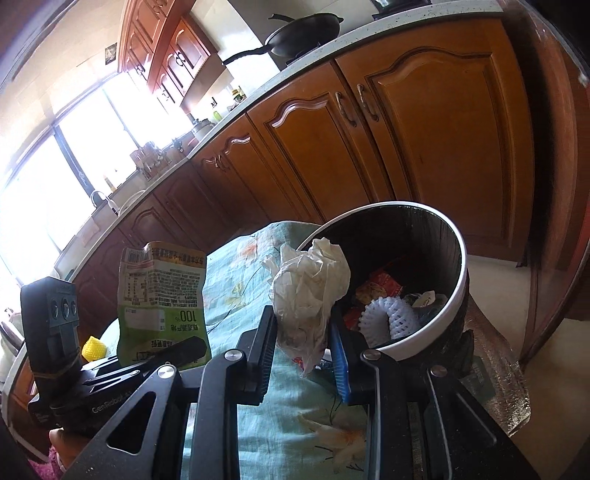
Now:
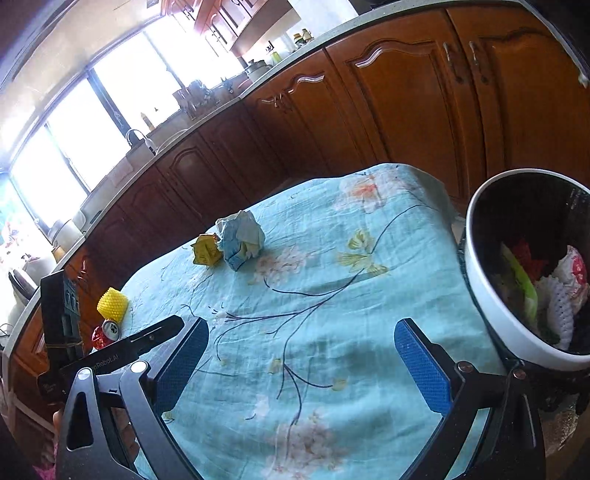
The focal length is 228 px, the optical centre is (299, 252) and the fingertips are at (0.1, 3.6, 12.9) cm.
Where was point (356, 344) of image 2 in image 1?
[220, 348]
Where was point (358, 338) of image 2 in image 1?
[222, 345]
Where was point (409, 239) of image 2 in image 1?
[261, 283]
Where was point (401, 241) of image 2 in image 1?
[257, 285]
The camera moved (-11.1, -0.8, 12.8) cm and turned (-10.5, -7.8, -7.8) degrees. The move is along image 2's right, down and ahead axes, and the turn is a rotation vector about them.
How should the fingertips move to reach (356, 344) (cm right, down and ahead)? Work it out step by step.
In image 1: (220, 348)
Lens distortion: too large to triangulate
Estimated depth ≈ 15.2 cm
Right of the camera ≈ 4.1 cm
Down from the camera ≈ 6.6 cm
From the fingertips = (right, down, depth) - fingertips = (4.1, 6.6, 15.2) - (0.1, 3.6, 12.9) = (4.0, 3.0, 2.3) cm
Between the fingers? no
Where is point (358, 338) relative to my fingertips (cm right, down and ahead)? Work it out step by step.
In image 1: (222, 345)
Lens distortion: too large to triangulate
Estimated depth ≈ 15.4 cm
Right of the camera ≈ 4.3 cm
Down from the camera ≈ 6.3 cm
From the fingertips = (right, down, depth) - fingertips = (4.3, 6.3, 15.4) - (0.1, 3.6, 12.9) = (4.2, 2.7, 2.5) cm
Between the fingers? no
